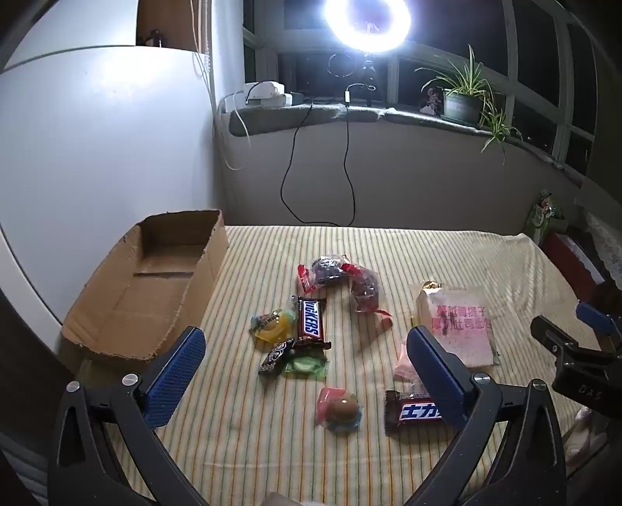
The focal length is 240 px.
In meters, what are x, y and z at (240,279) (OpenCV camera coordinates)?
(-0.089, 0.028, 0.316)

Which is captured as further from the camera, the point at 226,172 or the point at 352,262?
the point at 226,172

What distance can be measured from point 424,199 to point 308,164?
37.0 centimetres

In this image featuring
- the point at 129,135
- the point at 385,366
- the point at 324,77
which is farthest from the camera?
the point at 324,77

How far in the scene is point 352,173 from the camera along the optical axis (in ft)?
2.097

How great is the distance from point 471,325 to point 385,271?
149 mm

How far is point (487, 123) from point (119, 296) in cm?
91.8

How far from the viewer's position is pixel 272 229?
0.409 m

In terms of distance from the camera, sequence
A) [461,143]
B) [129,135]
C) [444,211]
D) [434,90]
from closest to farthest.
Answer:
[129,135] → [461,143] → [444,211] → [434,90]

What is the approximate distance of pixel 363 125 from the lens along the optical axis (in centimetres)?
55.3

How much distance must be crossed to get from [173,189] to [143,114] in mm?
185

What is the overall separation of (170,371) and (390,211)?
734 millimetres

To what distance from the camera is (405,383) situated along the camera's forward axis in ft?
0.642

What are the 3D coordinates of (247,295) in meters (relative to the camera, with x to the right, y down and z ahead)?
(-0.074, 0.046, 0.295)

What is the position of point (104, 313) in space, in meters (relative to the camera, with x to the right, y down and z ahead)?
(-0.279, 0.076, 0.237)

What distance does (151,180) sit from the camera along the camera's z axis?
36.4 centimetres

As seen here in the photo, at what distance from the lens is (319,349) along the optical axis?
233mm

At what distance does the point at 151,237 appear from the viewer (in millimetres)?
362

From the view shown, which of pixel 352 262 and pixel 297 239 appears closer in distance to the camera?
pixel 352 262

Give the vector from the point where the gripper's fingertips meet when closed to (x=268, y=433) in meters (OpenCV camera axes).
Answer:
(-0.032, 0.115, 0.033)

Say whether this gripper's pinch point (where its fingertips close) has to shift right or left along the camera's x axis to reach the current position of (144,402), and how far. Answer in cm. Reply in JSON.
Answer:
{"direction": "left", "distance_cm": 5.2}

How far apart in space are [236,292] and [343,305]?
0.445 ft

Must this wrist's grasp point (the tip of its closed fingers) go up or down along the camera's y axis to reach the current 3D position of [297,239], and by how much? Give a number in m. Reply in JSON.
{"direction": "up", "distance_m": 0.066}

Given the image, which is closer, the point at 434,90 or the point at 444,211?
the point at 444,211

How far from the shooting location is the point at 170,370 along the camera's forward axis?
70 millimetres

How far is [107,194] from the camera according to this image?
0.257m

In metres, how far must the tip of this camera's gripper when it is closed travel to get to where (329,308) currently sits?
0.153
